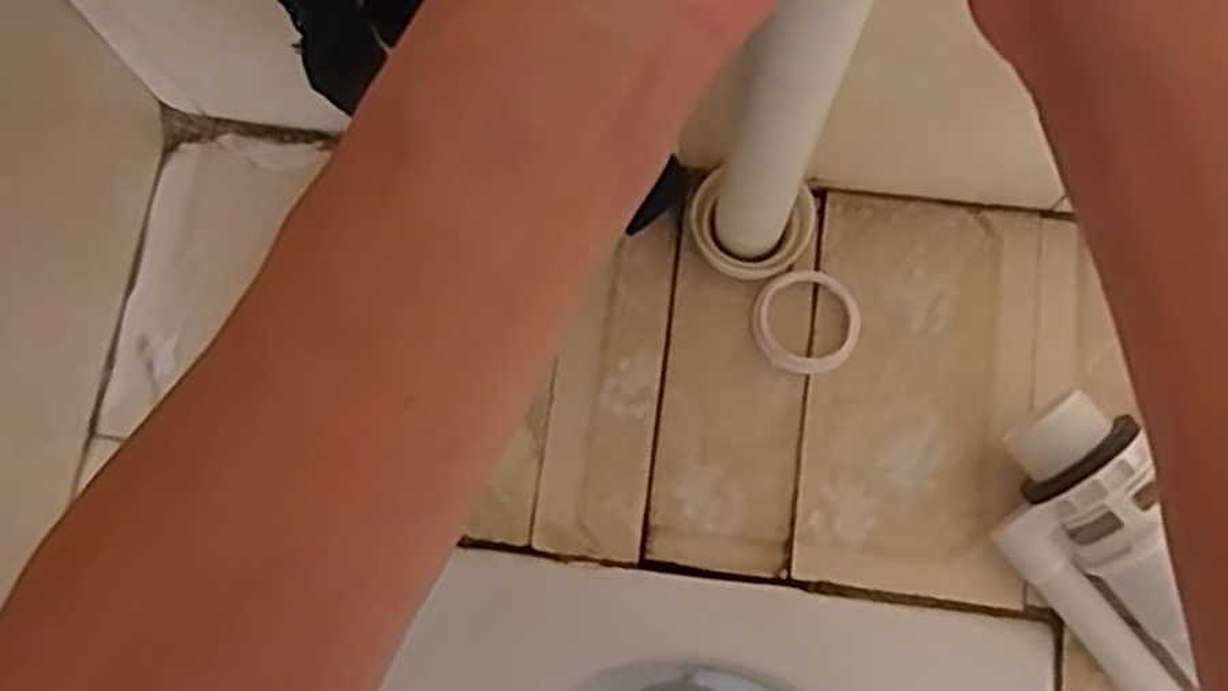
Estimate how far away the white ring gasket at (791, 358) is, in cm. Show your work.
Opposite edges: (750, 323), (861, 323)
Physical span ≈ 7.6 cm
Span in the image = 861 - 750 = 111 px
Focal length ≈ 1030 px
Depth = focal length · physical span / span in the image = 1030 · 7.6 / 111 = 70.5 cm
